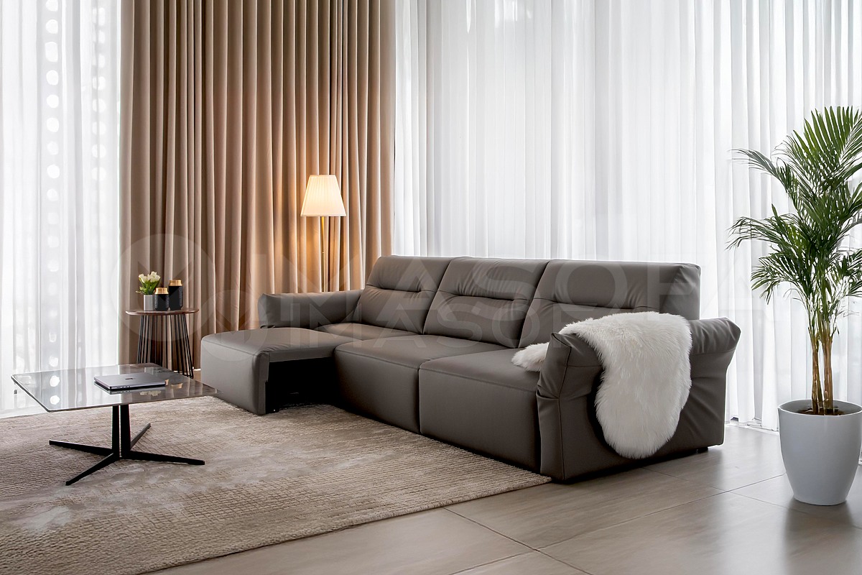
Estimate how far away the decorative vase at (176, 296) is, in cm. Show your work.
Opposite edges: (175, 279), (176, 310)
Actual size ~ 24.1 cm
Size in the image = sqrt((176 - 175)**2 + (310 - 279)**2) = 31 px
Focal length ~ 810 px
Depth = focal length * actual size / size in the image = 810 * 24.1 / 31 = 629.7 cm
